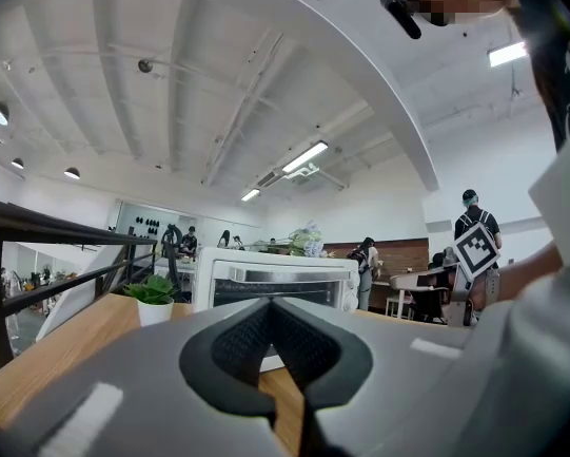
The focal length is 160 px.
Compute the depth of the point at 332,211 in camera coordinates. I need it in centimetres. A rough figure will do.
412 cm.

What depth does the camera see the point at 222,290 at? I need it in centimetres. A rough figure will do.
28 cm.

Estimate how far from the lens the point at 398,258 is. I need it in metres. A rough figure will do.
2.67 m.

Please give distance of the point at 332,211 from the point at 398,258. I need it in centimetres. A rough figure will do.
197 cm.

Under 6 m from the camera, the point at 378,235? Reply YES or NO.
YES.

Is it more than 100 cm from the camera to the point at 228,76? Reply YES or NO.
YES.

